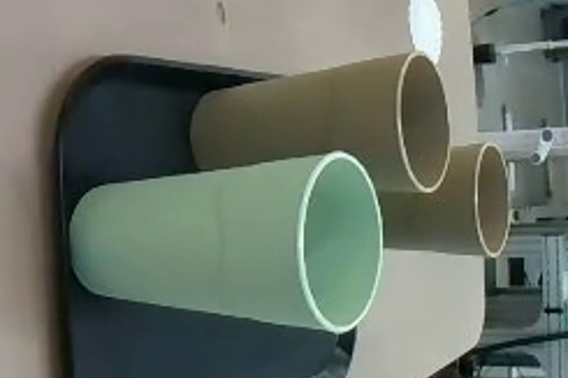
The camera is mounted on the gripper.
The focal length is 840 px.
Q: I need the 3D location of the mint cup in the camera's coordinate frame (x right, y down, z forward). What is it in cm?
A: (-2.6, 3.7, 39.4)
